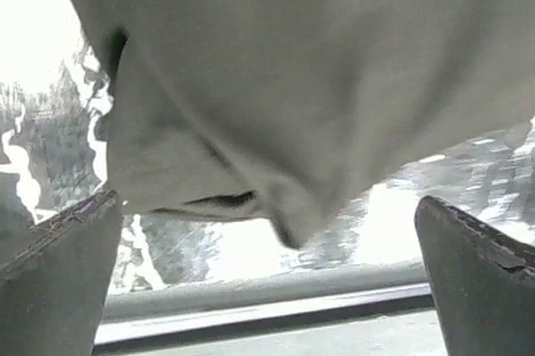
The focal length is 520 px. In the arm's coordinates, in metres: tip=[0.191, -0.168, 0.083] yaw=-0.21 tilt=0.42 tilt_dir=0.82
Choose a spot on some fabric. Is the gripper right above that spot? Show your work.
Fabric: pixel (317, 0)
Where the gripper would land: (242, 133)
Error right in the image ≈ 0.025 m
Error up in the image ≈ 0.047 m
Image right, in the arm's axes = (cos(yaw), sin(yaw)) = (cos(-0.21), sin(-0.21)) = (0.978, -0.208)
Image up, in the arm's axes = (-sin(yaw), cos(yaw)) = (0.208, 0.978)
Move = error right · image right + error up · image up = 0.025 · (0.978, -0.208) + 0.047 · (0.208, 0.978) = (0.034, 0.041) m
New position = tip + move = (0.191, -0.168) + (0.034, 0.041) = (0.225, -0.127) m
Distance to move = √(0.034² + 0.041²) = 0.053 m
Lined up (within 0.02 m)? 0.053 ≥ 0.02, so no
